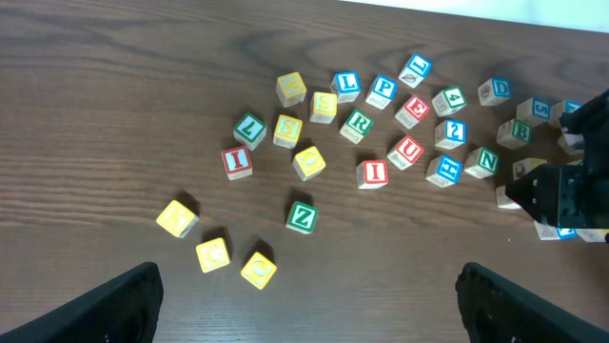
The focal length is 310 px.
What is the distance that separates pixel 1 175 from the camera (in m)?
0.348

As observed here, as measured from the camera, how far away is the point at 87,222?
350 mm

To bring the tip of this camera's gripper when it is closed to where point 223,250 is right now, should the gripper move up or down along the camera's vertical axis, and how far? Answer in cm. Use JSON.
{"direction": "down", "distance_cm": 5.2}

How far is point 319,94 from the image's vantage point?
0.403 m

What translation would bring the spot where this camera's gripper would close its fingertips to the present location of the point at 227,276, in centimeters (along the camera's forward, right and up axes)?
(26.5, -9.1, -8.9)

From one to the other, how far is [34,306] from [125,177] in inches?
6.22

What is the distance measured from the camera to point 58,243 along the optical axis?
0.341 meters

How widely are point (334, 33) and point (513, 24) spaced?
0.327 metres

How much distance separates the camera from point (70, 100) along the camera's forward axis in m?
0.381

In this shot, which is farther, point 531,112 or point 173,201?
point 531,112

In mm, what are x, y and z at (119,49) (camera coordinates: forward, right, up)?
(408, -249, 163)

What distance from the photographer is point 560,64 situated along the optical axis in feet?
1.728

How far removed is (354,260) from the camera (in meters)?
0.389

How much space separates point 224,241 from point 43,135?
10.06 inches

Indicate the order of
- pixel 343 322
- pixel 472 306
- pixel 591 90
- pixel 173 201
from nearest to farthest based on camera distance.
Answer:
pixel 472 306
pixel 173 201
pixel 343 322
pixel 591 90

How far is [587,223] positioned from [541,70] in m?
0.323

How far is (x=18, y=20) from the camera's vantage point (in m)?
0.396

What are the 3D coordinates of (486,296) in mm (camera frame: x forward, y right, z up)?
(78, 46, -32)

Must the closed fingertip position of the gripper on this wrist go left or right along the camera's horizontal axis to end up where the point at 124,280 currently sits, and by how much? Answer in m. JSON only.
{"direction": "left", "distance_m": 0.046}

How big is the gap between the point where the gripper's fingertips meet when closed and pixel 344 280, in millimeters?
307

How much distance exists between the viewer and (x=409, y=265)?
0.399m

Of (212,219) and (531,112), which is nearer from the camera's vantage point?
(212,219)

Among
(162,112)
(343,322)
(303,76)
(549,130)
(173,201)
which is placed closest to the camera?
(173,201)

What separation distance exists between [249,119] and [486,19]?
45.0cm

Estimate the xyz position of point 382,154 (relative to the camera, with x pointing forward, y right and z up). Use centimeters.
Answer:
(43.0, 10.4, 2.3)

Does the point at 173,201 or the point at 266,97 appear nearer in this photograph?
the point at 173,201

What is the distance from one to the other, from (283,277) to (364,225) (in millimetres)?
123
